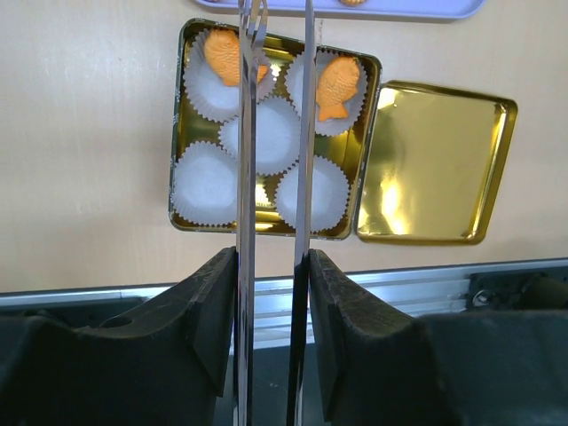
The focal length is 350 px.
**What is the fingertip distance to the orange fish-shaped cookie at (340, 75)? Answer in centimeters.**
21.9 cm

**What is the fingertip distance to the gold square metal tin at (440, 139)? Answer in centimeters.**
31.8 cm

